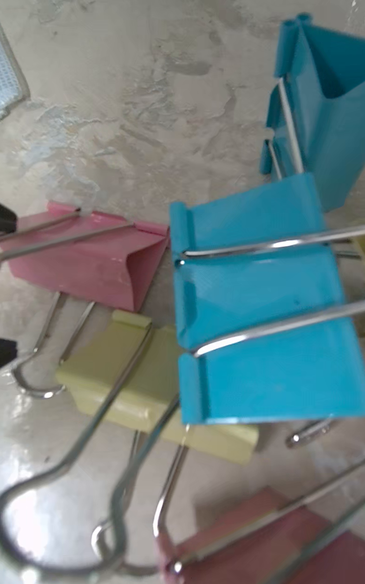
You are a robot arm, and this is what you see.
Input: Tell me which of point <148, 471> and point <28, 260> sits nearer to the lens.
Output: Point <148, 471>
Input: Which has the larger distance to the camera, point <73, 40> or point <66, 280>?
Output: Point <73, 40>
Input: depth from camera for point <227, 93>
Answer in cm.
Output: Approx. 13.3 cm
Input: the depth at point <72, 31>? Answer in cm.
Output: Approx. 16.6 cm
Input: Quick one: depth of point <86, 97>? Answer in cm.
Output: Approx. 14.8 cm
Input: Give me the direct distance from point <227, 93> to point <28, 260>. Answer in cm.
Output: Approx. 10.4 cm
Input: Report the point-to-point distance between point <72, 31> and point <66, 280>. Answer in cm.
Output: Approx. 14.9 cm
